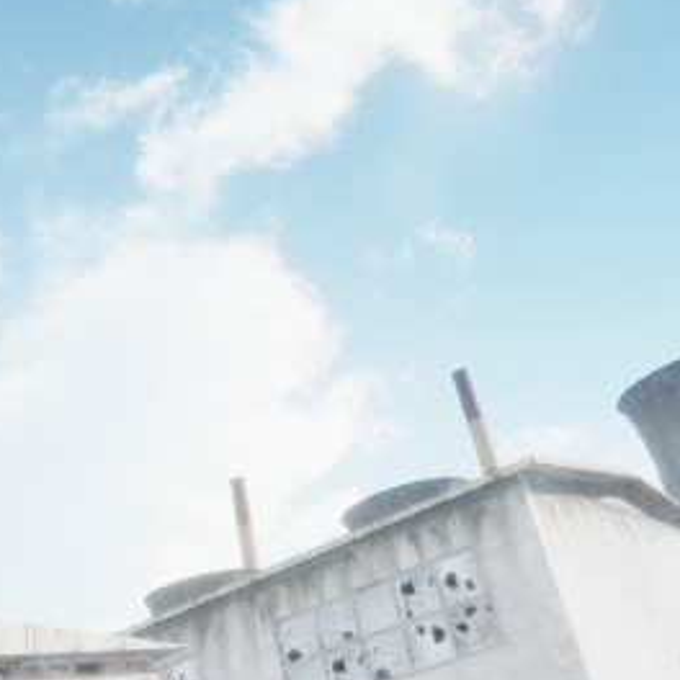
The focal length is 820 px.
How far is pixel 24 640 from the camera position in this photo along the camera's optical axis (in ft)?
25.0

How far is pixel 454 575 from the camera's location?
96.2 feet

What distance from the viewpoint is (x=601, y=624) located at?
17.6m

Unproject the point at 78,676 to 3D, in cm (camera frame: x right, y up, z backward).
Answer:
(-253, -329, -821)

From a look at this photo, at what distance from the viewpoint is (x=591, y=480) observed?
2182 centimetres

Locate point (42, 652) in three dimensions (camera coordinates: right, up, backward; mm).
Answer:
(-2705, -2886, -7714)

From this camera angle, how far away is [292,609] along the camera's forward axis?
1985 centimetres

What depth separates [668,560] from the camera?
25.1 metres

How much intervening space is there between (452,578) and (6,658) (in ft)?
78.1

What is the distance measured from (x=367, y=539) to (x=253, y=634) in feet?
12.6

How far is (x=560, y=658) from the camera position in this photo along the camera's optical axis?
633 inches

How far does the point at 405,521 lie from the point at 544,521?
310 cm

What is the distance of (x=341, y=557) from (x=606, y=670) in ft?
20.2

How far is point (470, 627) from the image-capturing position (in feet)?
112

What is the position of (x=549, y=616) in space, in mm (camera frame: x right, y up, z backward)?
(4146, -5502, -16388)

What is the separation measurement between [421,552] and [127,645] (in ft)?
35.1

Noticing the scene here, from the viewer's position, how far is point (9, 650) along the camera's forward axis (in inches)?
294

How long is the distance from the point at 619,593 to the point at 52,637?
50.2 ft
